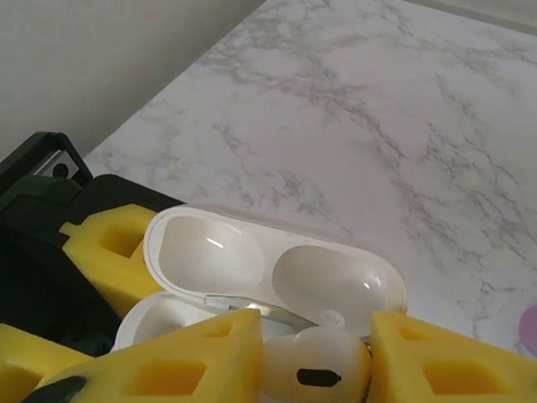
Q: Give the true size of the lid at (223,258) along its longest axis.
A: 2.3 inches
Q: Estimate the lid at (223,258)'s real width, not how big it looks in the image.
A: 0.8 inches
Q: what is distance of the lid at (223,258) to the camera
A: 4.1 inches
